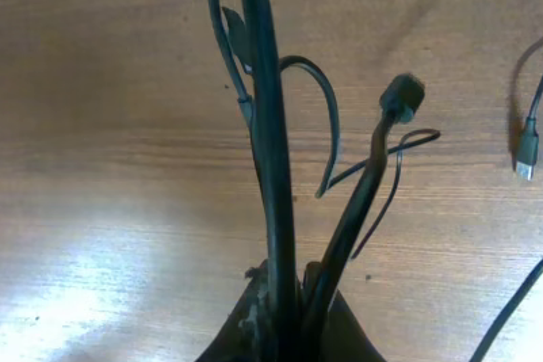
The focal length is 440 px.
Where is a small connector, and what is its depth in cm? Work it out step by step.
Location: (527, 149)
Edges: (521, 177), (534, 124)
Size in pixels = √((534 - 521)² + (177 - 124)²) = 55 px
Actual size ≈ 4.3 cm
Depth = focal length × actual size / size in pixels = 440 × 4.3 / 55 = 34.4 cm
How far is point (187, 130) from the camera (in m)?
0.430
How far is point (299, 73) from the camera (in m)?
0.392
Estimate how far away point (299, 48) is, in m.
0.390
